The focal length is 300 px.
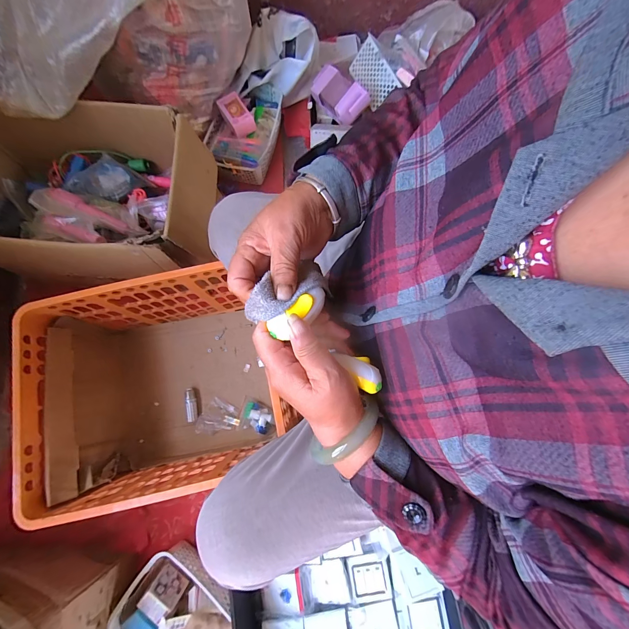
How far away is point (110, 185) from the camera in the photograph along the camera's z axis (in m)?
0.76

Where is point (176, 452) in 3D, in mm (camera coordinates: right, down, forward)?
(-350, 350, 759)

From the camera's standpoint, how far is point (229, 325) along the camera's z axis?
837 millimetres

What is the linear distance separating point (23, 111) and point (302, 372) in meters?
0.89

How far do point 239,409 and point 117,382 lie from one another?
0.34 metres

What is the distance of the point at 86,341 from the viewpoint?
2.522ft

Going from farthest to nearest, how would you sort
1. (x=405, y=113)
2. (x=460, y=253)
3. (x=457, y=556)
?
(x=405, y=113) > (x=457, y=556) > (x=460, y=253)

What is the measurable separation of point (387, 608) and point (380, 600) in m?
0.02

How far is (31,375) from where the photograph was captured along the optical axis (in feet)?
1.90

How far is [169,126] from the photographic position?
69.9 centimetres

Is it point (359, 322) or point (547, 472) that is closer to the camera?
point (547, 472)

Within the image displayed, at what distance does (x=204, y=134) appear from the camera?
89.8cm

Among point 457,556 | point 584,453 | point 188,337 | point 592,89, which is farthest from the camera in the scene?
point 188,337

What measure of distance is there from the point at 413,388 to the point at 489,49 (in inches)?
9.26

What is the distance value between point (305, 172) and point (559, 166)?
0.20 metres

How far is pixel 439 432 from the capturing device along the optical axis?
21.8cm

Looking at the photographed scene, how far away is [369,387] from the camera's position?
252 mm

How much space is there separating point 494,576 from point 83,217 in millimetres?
897

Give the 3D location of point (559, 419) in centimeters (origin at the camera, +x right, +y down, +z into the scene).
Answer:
(13.0, 5.6, 15.9)

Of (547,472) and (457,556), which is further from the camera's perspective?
(457,556)

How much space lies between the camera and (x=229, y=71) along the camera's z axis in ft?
2.59

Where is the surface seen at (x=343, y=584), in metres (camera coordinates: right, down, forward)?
(0.061, 0.577, 0.640)

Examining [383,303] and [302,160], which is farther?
[302,160]
